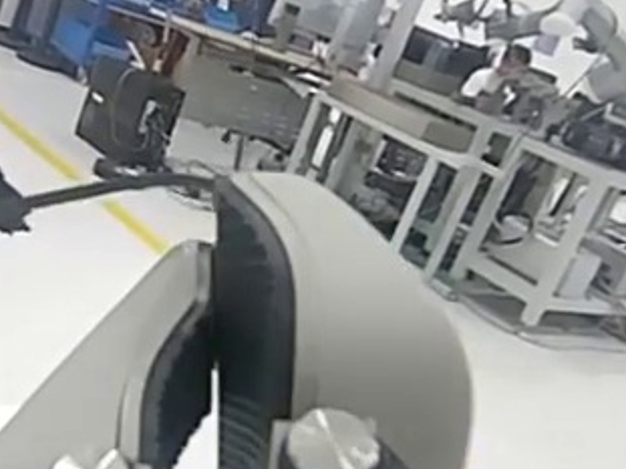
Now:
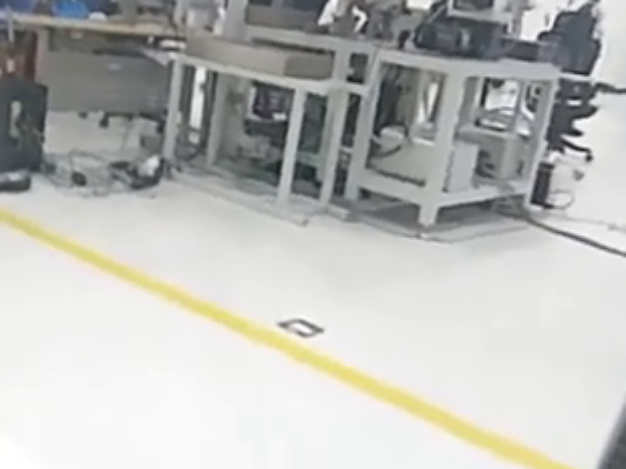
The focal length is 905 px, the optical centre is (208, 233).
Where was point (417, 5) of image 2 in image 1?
[570, 98]
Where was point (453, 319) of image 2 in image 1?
[535, 428]
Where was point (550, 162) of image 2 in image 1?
out of view
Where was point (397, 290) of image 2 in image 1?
[482, 383]
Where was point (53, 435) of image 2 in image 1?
hidden
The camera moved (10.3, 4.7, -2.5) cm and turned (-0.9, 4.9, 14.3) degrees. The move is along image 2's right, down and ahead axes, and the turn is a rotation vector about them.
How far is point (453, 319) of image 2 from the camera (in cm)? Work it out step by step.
In image 1: (535, 428)
Lens distortion: small
Corrected for the turn = (535, 428) rotated by (0.9, -4.9, -14.3) degrees = (485, 333)
Shift in x = 485 − 453 = 32 px
Pixels from centre = 485 − 208 = 277 px
Depth = (focal length × move right − pixels from centre × move ahead) ÷ shift = (905 × 10.3 − 277 × (-2.5)) ÷ 32 = (9321.5 − (-692.5)) ÷ 32 = 10014 ÷ 32 = 312.9 cm
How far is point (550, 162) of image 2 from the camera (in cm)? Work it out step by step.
In image 1: out of view, so can't triangulate
Estimated depth ≈ 470.0 cm
